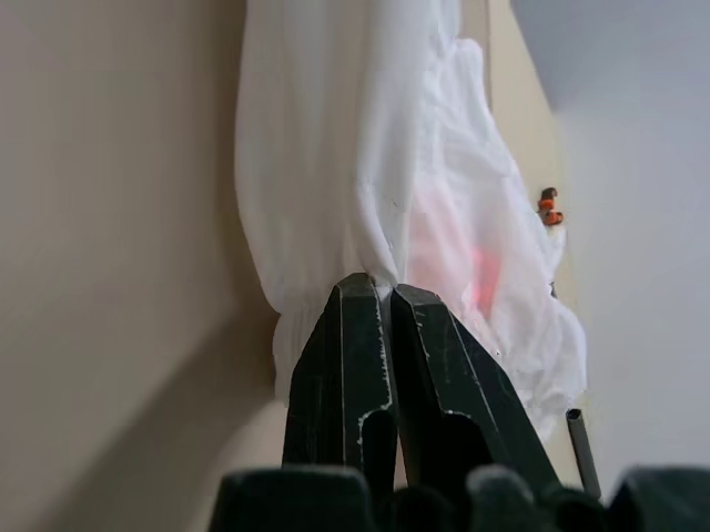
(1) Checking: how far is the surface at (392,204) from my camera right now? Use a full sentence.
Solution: The surface at (392,204) sits 3.4 in from the camera.
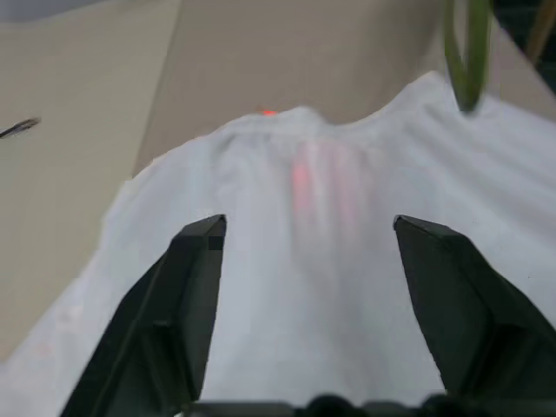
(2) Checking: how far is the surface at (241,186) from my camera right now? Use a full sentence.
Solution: The surface at (241,186) sits 9.7 in from the camera.
